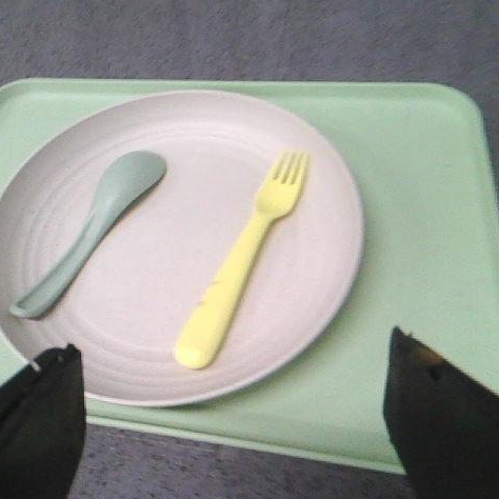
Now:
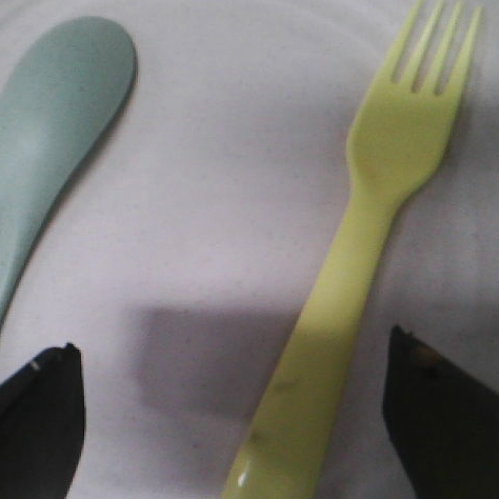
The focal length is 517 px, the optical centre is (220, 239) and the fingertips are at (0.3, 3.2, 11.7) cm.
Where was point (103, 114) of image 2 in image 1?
[149, 181]
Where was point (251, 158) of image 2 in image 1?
[212, 205]
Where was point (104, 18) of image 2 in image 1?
[154, 152]
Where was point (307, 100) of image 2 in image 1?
[239, 185]
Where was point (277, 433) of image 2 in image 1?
[210, 301]
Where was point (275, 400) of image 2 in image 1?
[211, 288]
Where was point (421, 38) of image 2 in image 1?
[285, 164]
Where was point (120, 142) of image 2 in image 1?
[153, 196]
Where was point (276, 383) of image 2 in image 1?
[212, 283]
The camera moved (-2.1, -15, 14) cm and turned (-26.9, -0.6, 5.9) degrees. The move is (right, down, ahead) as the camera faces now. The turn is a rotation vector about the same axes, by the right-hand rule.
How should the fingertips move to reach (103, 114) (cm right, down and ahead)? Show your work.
In image 1: (149, 181)
Lens distortion: small
Without the rotation = (149, 181) rotated by (26.9, 0.6, -5.9) degrees = (121, -90)
Parallax in y = -90 - 114 = -204 px
Pixels from centre = -90 - 239 = -329 px
Depth = (focal length * move down - pixels from centre * move ahead) / parallax = (517 * (-15) - (-329) * 14) / (-204) = (-7755 - (-4606)) / (-204) = -3149 / (-204) = 15.4 cm
Right of the camera = (x - centre x) * depth / focal length = (103 - 220) * 15.4 / 517 = -3.5 cm
Down from the camera = (y - centre y) * depth / focal length = (114 - 239) * 15.4 / 517 = -3.7 cm
From the fingertips = (right, down, depth) - fingertips = (-3.5, -3.7, 15.4) - (0.3, 3.2, 11.7) = (-3.8, -6.9, 3.7) cm
Would closing now pinch that exact spot? no
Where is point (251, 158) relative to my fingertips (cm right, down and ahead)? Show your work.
In image 1: (212, 205)
Lens distortion: small
Without the rotation = (212, 205) rotated by (26.9, 0.6, -5.9) degrees = (199, -66)
Parallax in y = -66 - 158 = -224 px
Pixels from centre = -66 - 239 = -305 px
Depth = (focal length * move down - pixels from centre * move ahead) / parallax = (517 * (-15) - (-305) * 14) / (-224) = (-7755 - (-4270)) / (-224) = -3485 / (-224) = 15.6 cm
Right of the camera = (x - centre x) * depth / focal length = (251 - 220) * 15.6 / 517 = 0.9 cm
Down from the camera = (y - centre y) * depth / focal length = (158 - 239) * 15.6 / 517 = -2.4 cm
From the fingertips = (right, down, depth) - fingertips = (0.9, -2.4, 15.6) - (0.3, 3.2, 11.7) = (0.6, -5.6, 3.9) cm
Would closing now pinch that exact spot? no
